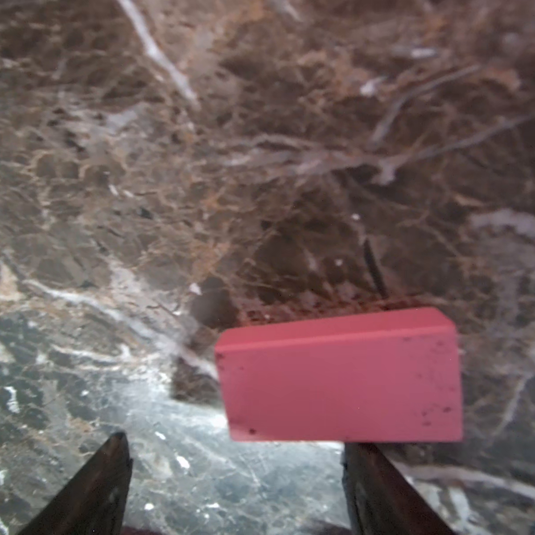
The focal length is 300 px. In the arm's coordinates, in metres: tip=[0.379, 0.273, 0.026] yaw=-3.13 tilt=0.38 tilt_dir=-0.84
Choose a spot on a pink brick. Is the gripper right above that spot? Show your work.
Pink brick: at (343, 375)
Spot straight below the gripper: (242, 428)
Error right in the picture: about 0.030 m
Error up in the picture: about 0.030 m
Picture right, in the arm's axes = (cos(yaw), sin(yaw)) = (cos(-3.13), sin(-3.13)) = (-1.000, -0.012)
Picture up, in the arm's axes = (-sin(yaw), cos(yaw)) = (0.012, -1.000)
Move = error right * picture right + error up * picture up = 0.030 * (-1.000, -0.012) + 0.030 * (0.012, -1.000) = (-0.030, -0.030) m
New position = tip + move = (0.379, 0.273) + (-0.030, -0.030) = (0.349, 0.243) m
Length of the move = sqrt((-0.030)^2 + (-0.030)^2) = 0.042 m
Lined up (within 0.02 m)? 0.042 >= 0.02, so no
